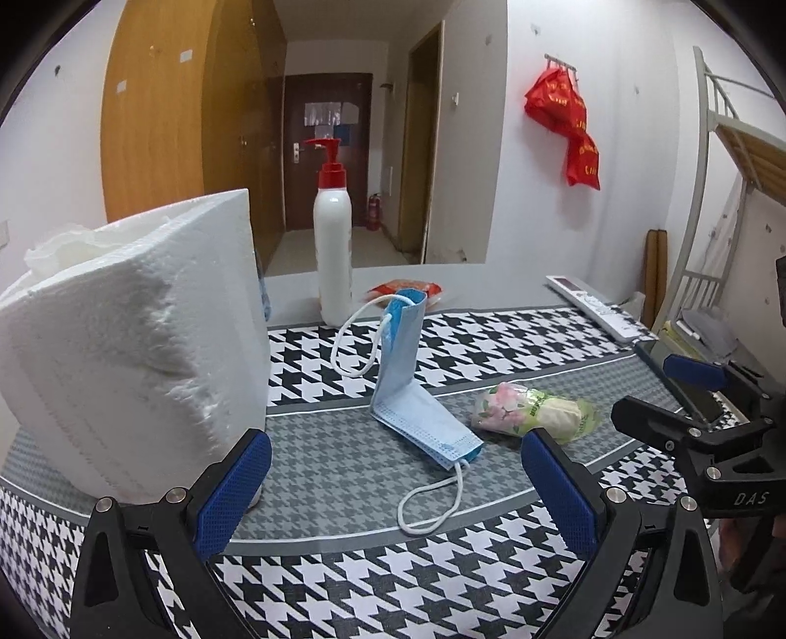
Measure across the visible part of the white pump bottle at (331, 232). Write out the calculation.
Actual size ~ 3.7 cm
Edges: (313, 234), (352, 231)
Size in pixels = sqrt((352 - 313)**2 + (234 - 231)**2) = 39 px
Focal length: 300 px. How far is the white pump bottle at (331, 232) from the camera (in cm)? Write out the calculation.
Depth = focal length * actual size / size in pixels = 300 * 3.7 / 39 = 28.5 cm
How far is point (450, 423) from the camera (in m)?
0.204
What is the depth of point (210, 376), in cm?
11.5
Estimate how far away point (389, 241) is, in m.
3.144
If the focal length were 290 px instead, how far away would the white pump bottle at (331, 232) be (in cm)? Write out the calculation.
Depth = focal length * actual size / size in pixels = 290 * 3.7 / 39 = 27.5 cm
